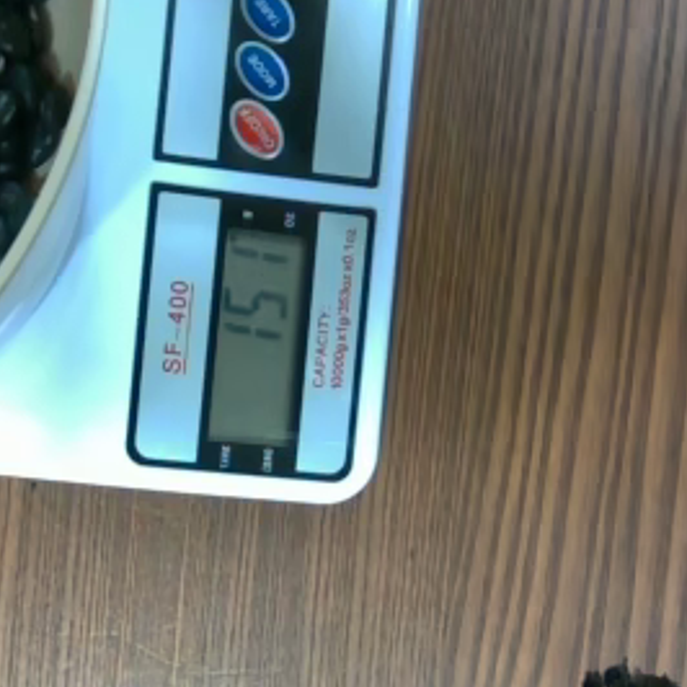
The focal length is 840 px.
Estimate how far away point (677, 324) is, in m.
0.218
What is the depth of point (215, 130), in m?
0.201
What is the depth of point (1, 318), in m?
0.153
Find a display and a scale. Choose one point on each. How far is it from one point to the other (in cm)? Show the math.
Display: at (254, 373), depth ≈ 20.4 cm
Scale: at (184, 375), depth ≈ 20.2 cm
Difference in the image plane ≈ 1.7 cm
Depth difference = 20.4 − 20.2 = 0.2 cm
Distance = √(difference in the image plane² + depth difference²) = √(1.7² + 0.2²) = 1.7 cm
